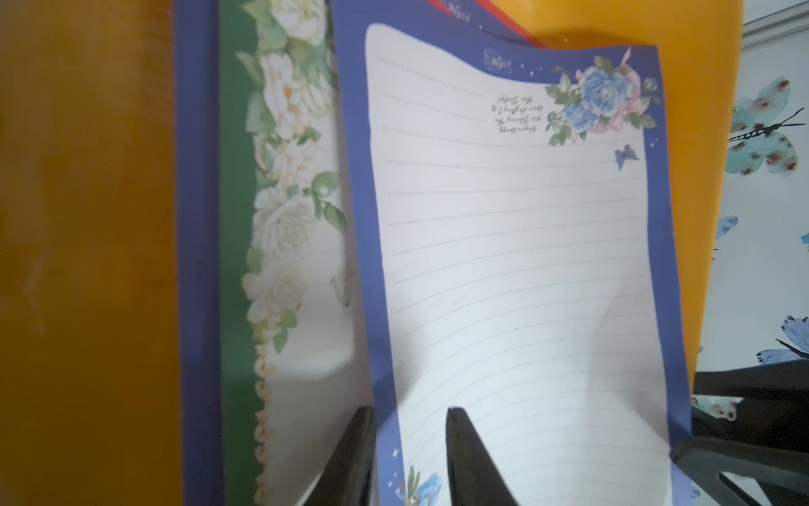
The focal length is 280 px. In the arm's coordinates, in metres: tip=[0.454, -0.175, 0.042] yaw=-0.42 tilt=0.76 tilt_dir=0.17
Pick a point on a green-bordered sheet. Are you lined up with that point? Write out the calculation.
Green-bordered sheet: pixel (236, 219)
Going straight down, the gripper lands at: (400, 411)
Offset right in the image ≈ -0.045 m
Offset up in the image ≈ 0.062 m
Image right, in the arm's axes = (cos(yaw), sin(yaw)) = (cos(-0.42), sin(-0.42)) = (0.913, -0.408)
Image up, in the arm's axes = (-sin(yaw), cos(yaw)) = (0.408, 0.913)
Move = offset right · image right + offset up · image up = -0.045 · (0.913, -0.408) + 0.062 · (0.408, 0.913) = (-0.016, 0.075) m
Target = tip + move = (0.454, -0.175) + (-0.016, 0.075) = (0.438, -0.100) m
Distance to move = √((-0.016)² + 0.075²) = 0.077 m
Lined up (within 0.02 m)? 0.077 ≥ 0.02, so no
